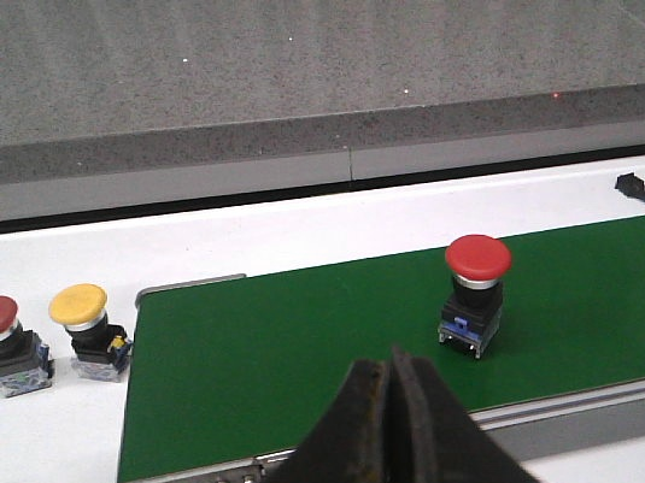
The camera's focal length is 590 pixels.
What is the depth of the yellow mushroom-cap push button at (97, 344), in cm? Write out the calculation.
Real span ≈ 7.9 cm
Opposite edges: (68, 287), (115, 380)
Span in pixels = √((115 − 68)² + (380 − 287)²) = 104 px
Distance = focal length × real span / span in pixels = 590 × 7.9 / 104 = 44.8 cm
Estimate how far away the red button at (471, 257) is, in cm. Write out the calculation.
Real span ≈ 3.8 cm
Opposite edges: (446, 257), (511, 257)
Span in pixels = 511 − 446 = 65 px
Distance = focal length × real span / span in pixels = 590 × 3.8 / 65 = 34.5 cm
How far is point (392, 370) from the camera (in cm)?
11.7
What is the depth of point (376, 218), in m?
0.603
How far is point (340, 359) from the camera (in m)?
0.386
